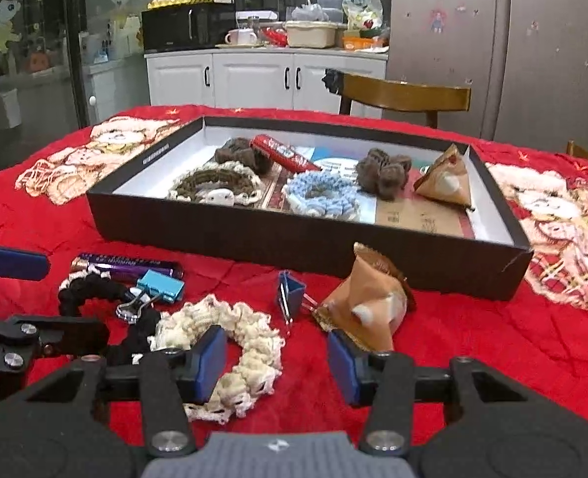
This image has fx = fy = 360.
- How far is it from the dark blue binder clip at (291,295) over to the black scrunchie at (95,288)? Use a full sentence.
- The estimated distance from the black scrunchie at (95,288) to the dark blue binder clip at (291,295) is 0.115m.
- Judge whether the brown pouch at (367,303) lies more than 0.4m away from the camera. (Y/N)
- N
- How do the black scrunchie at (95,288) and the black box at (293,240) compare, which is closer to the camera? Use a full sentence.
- From the camera's viewpoint, the closer of the black scrunchie at (95,288) and the black box at (293,240) is the black scrunchie.
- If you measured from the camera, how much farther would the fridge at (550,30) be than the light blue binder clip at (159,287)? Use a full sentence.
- Taking the light blue binder clip at (159,287) as the reference, the fridge at (550,30) is farther away by 0.746m.
